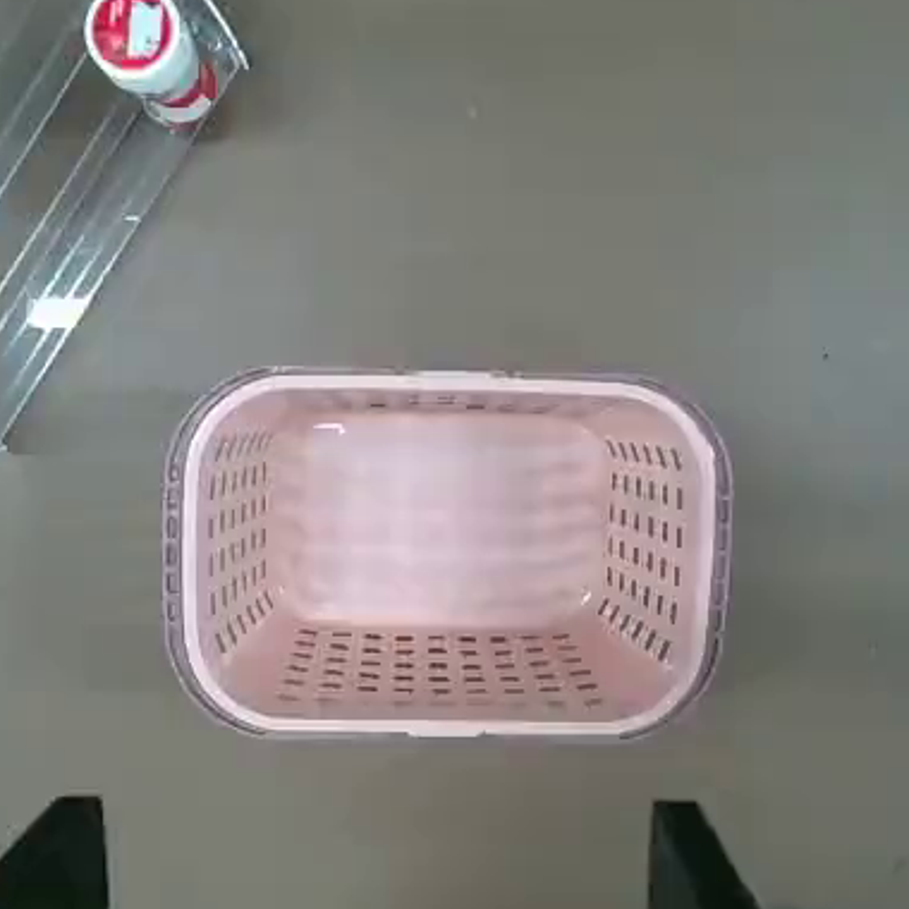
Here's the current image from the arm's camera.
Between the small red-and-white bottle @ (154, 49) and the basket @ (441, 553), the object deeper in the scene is the basket.
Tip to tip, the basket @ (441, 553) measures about 0.301 meters.
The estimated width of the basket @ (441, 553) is 0.198 meters.
